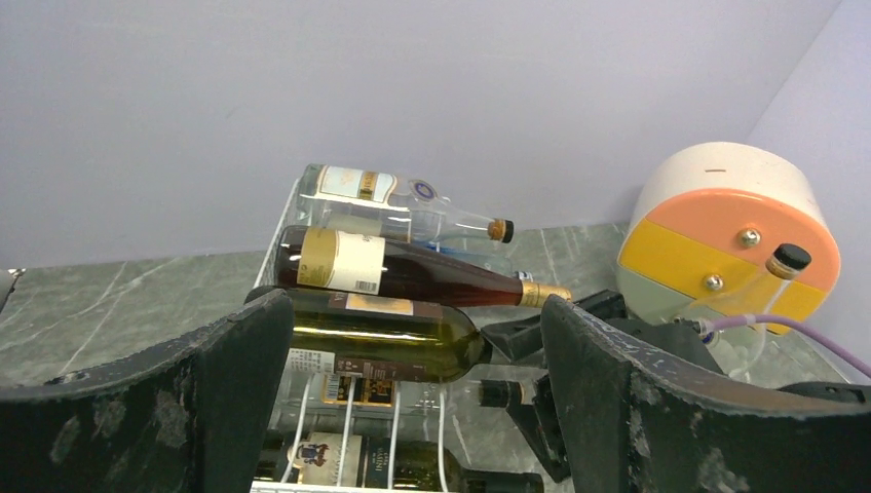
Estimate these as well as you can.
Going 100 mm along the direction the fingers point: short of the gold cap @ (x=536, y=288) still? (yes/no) yes
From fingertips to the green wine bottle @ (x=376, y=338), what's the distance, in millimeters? 244 mm
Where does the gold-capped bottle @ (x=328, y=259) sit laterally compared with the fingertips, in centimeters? 10.1 cm left
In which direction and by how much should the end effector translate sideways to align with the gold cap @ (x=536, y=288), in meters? 0.119 m right
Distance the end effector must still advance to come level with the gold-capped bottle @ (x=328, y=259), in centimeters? 18.7 cm
